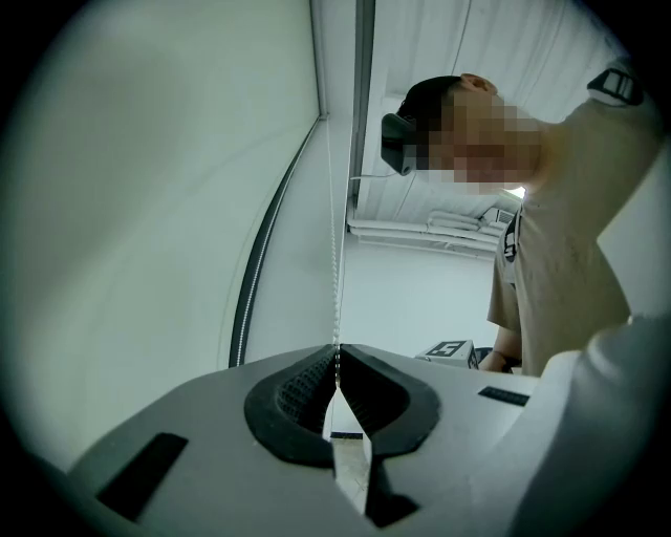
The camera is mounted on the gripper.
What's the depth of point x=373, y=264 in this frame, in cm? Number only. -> 211.7
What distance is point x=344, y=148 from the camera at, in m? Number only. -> 0.671
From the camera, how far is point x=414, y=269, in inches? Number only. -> 82.7
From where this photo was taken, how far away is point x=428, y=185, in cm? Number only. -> 154.9
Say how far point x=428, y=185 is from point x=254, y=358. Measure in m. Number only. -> 2.112
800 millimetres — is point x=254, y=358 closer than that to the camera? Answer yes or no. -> yes
